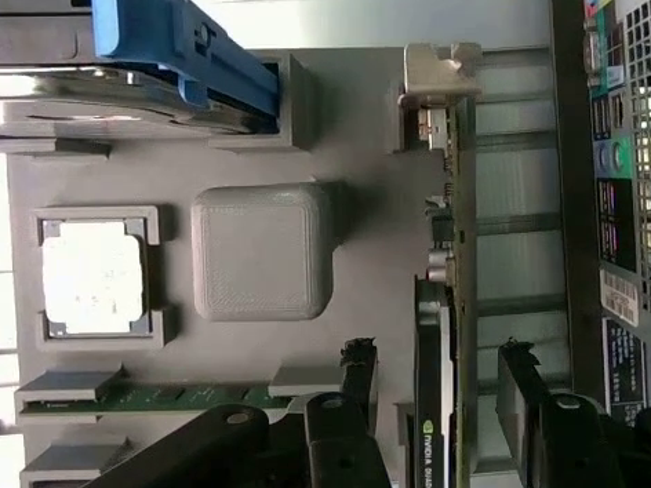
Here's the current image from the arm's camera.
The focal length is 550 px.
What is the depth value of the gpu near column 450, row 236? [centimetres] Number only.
18.3
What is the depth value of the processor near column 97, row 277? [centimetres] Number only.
23.9
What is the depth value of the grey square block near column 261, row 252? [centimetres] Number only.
11.5
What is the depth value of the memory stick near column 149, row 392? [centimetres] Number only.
24.7
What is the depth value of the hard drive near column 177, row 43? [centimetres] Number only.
10.8
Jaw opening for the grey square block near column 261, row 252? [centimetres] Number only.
3.0
